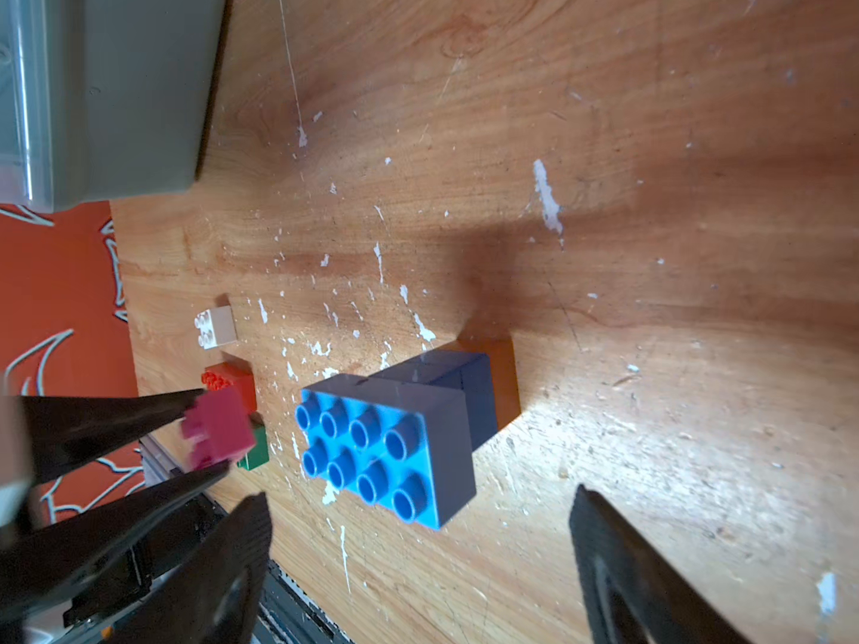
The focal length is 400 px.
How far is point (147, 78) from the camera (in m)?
0.292
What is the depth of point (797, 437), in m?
0.116
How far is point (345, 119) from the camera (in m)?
0.233
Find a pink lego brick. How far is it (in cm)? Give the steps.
Location: (215, 423)
Endpoints: (207, 392), (224, 459)
Span in the image = √((224 - 207)² + (459 - 392)²) = 69 px
Real span ≈ 3.2 cm
Depth = focal length × real span / span in the image = 400 × 3.2 / 69 = 18.6 cm
